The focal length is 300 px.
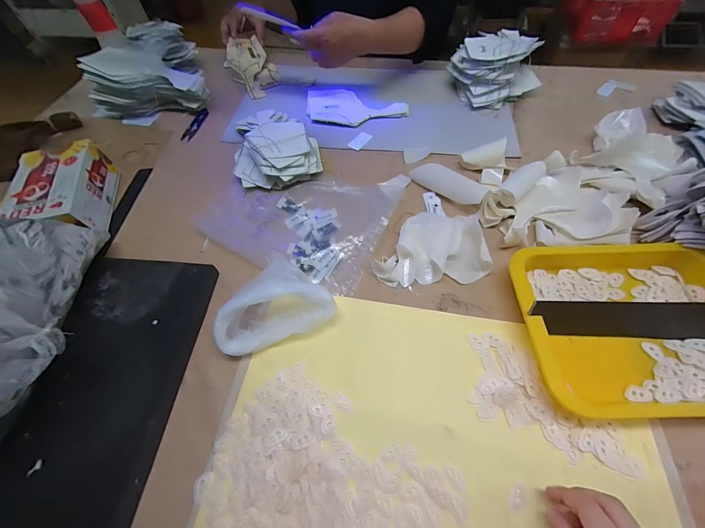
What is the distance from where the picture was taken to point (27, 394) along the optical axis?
30.6cm

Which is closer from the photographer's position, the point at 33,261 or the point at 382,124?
the point at 33,261

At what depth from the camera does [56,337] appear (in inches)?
11.26

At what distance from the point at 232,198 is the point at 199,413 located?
32.2 cm

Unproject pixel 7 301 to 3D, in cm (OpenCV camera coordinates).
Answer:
(-32.9, 3.6, 28.4)

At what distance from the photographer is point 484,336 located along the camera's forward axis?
367mm

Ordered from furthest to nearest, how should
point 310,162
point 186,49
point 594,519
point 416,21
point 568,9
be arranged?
point 568,9, point 186,49, point 416,21, point 310,162, point 594,519

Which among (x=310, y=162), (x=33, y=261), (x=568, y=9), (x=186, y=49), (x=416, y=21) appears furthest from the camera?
(x=568, y=9)

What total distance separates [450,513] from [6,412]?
17.46 inches

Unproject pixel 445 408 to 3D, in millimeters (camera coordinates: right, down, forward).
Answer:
(102, 158, 326)

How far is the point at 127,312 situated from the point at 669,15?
2.36 meters

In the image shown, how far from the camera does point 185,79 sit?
576 mm

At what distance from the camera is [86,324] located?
362mm

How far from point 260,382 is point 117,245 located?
1.074 feet

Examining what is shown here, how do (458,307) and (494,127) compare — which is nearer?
(458,307)

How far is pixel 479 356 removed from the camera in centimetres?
35.6

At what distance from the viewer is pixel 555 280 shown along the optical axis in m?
0.40

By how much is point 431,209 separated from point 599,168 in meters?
0.28

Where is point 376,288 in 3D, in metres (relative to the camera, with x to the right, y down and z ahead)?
(0.033, 0.033, 0.409)

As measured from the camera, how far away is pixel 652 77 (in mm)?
620

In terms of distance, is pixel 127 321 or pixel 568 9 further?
pixel 568 9

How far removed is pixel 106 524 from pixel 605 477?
468mm

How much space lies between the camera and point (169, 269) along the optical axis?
402 mm
